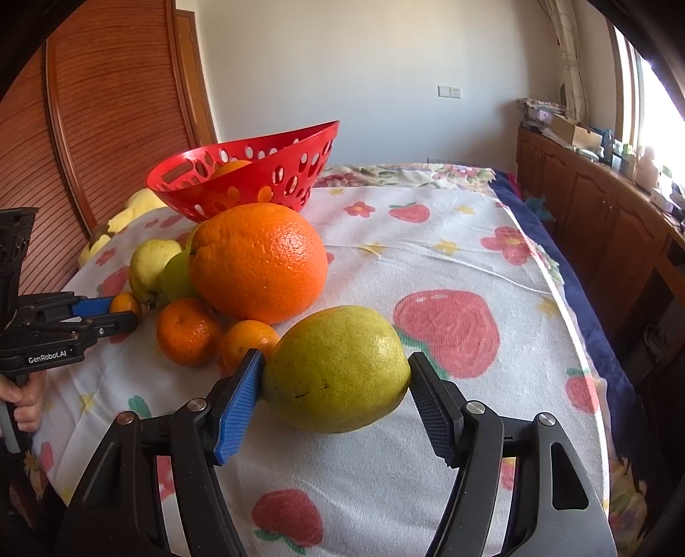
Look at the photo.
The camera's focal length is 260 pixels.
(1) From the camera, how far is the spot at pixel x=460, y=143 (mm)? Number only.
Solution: 1680
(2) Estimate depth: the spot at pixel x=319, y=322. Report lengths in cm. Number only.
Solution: 10.6
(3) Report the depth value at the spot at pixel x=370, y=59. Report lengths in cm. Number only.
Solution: 138.6
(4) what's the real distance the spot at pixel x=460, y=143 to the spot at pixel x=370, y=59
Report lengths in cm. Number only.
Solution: 94.0
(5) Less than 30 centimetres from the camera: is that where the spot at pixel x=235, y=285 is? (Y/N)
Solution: Y.
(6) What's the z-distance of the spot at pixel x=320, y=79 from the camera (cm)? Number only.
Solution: 155.7
